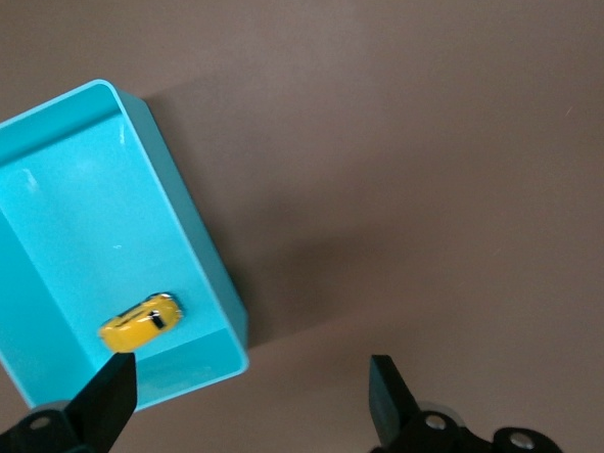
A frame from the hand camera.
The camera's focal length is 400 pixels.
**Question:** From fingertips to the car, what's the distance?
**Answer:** Approximately 33.5 centimeters.

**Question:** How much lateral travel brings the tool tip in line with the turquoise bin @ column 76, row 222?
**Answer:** It comes to 23.8 centimeters to the left.

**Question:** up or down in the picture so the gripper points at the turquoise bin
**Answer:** Looks like up.

